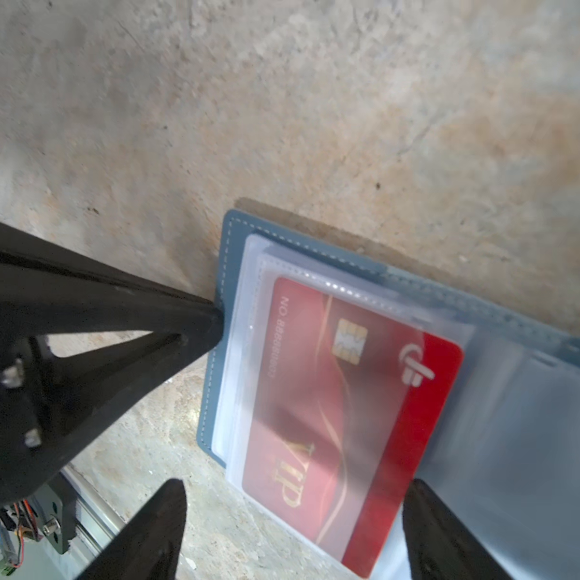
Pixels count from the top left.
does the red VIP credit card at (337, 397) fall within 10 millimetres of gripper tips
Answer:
no
